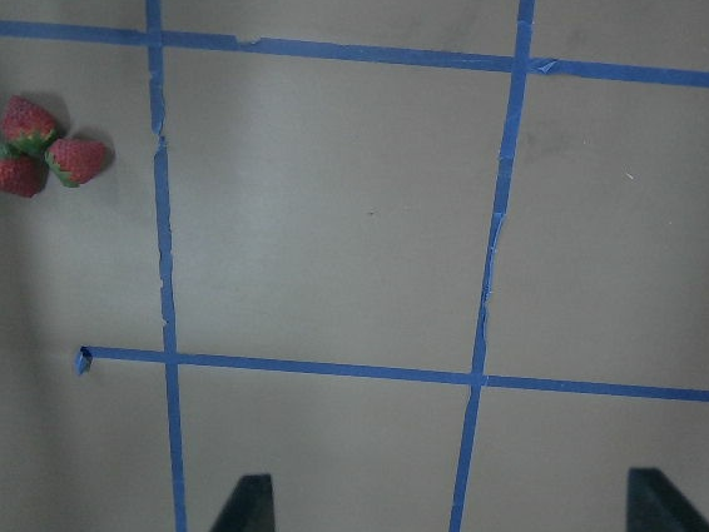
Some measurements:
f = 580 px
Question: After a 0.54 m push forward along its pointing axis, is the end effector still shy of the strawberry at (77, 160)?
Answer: no

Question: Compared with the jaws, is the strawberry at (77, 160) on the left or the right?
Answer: left

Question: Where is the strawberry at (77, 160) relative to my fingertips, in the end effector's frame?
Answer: 0.231 m left / 0.110 m up / 0.235 m forward

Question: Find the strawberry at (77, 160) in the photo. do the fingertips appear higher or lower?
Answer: lower

